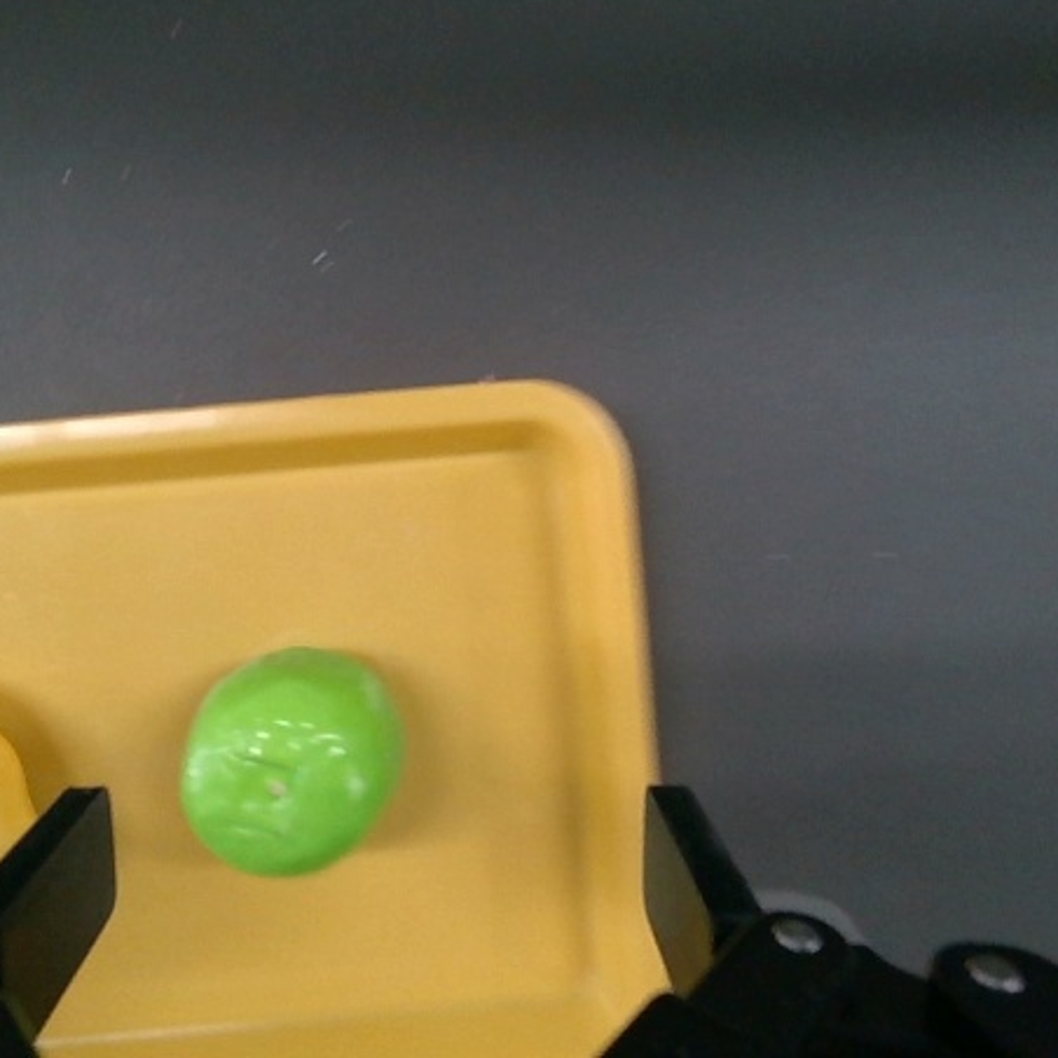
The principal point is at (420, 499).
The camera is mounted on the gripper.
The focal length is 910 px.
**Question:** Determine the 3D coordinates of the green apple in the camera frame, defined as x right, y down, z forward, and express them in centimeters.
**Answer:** (-3.9, 8.2, 28.1)

